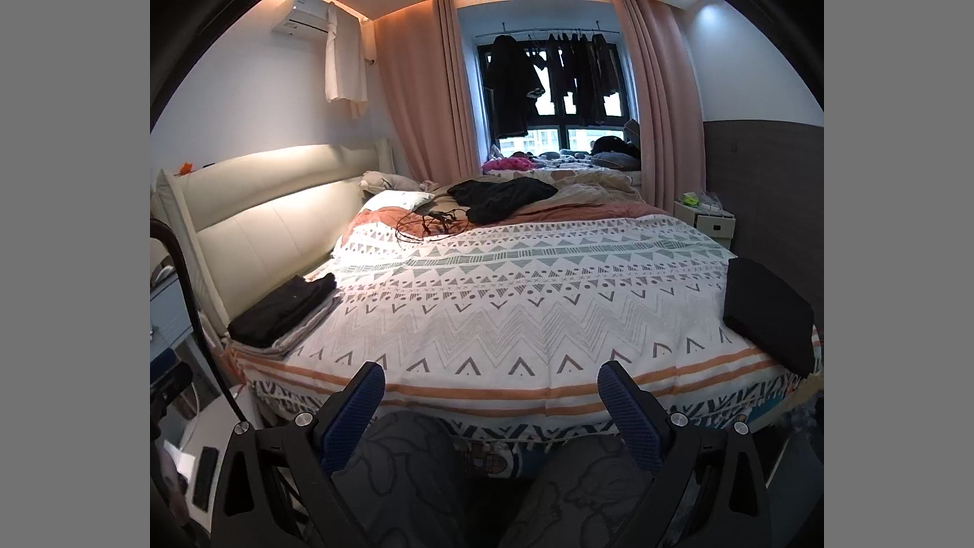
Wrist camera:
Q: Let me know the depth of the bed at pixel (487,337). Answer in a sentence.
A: The photo places the bed at pixel (487,337) at a depth of 461 millimetres.
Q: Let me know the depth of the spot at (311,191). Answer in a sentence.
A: In camera coordinates, the spot at (311,191) has a depth of 1063 millimetres.
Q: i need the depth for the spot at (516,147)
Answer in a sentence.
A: From the lens, the spot at (516,147) is about 2432 millimetres away.
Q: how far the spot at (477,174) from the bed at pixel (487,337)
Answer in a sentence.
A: The direct distance between the spot at (477,174) and the bed at pixel (487,337) works out to 1628 millimetres.
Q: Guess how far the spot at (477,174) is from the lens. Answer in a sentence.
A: The range from the camera to the spot at (477,174) is 1785 millimetres.
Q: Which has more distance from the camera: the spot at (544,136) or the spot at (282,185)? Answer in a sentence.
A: Of the spot at (282,185) and the spot at (544,136), the one sitting further away is the spot at (544,136).
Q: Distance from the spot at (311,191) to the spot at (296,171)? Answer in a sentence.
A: Measured point to point, the spot at (296,171) and the spot at (311,191) are 150 millimetres apart.
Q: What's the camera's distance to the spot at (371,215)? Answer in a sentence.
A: The spot at (371,215) lies at roughly 1210 millimetres from the camera.
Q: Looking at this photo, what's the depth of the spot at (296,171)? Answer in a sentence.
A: The spot at (296,171) has a depth from the camera of 936 millimetres.
